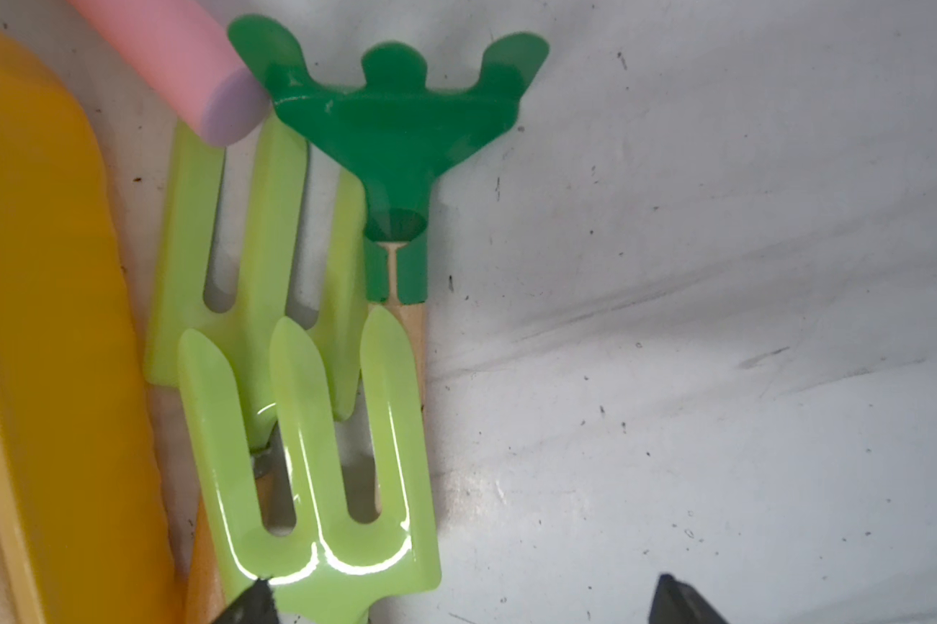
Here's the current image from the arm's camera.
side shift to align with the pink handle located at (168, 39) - 8.0cm left
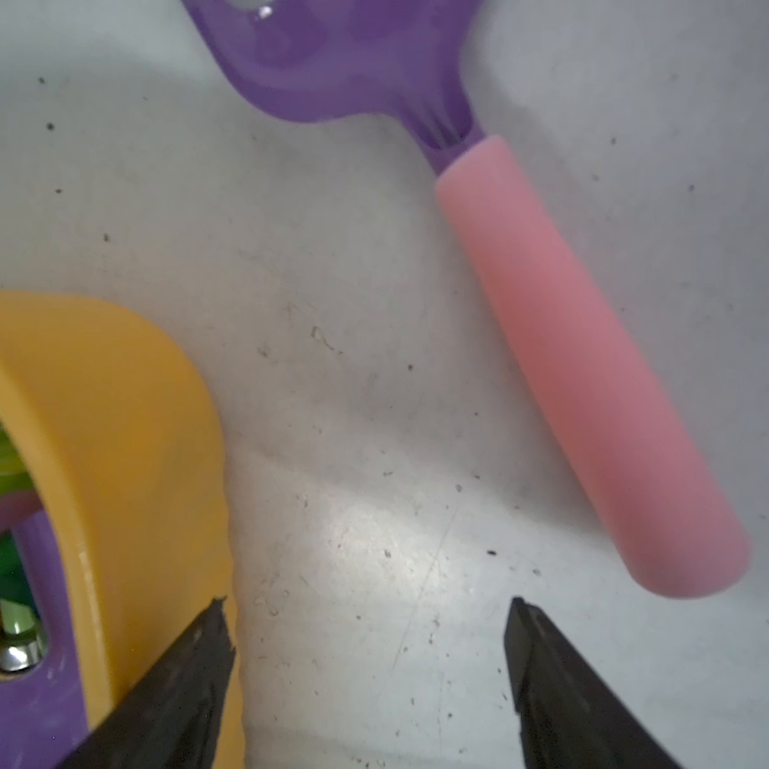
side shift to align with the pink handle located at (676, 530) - 6.3cm right
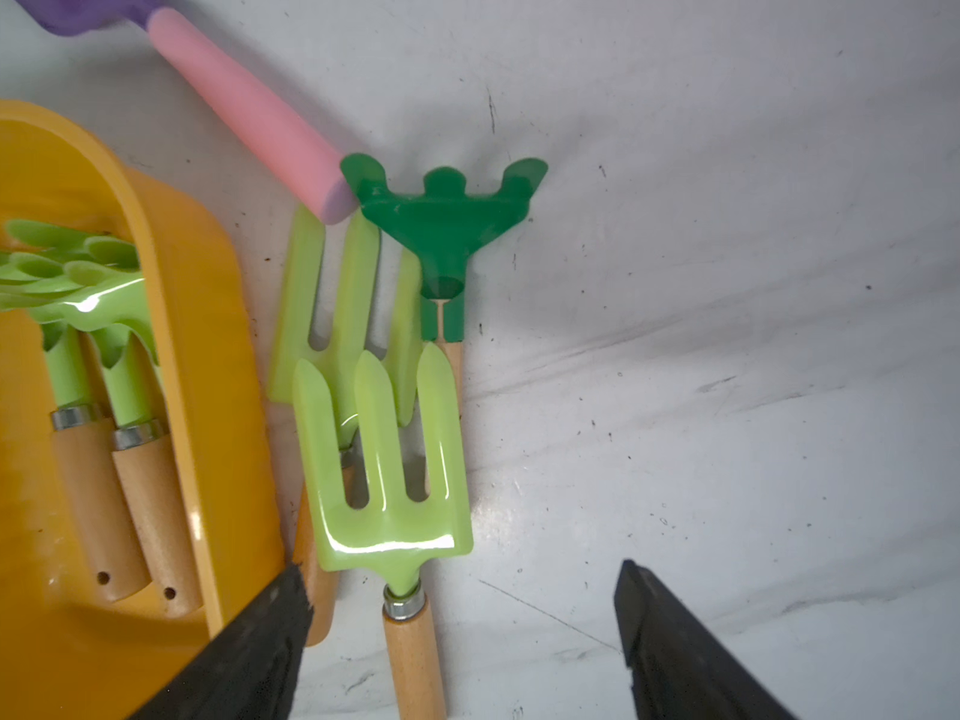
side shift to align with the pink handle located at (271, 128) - 8.0cm left
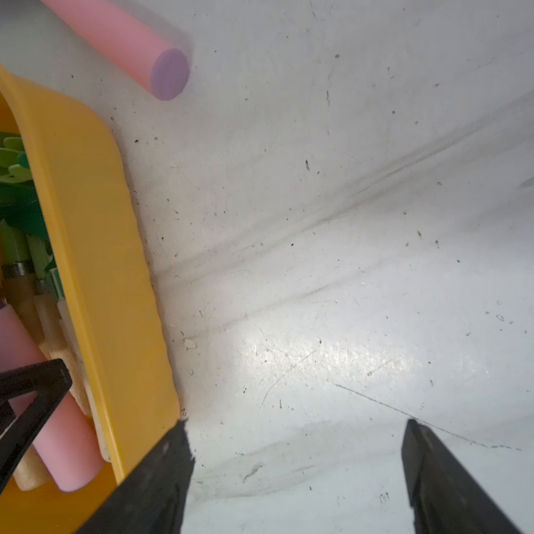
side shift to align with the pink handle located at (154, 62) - 7.2cm left
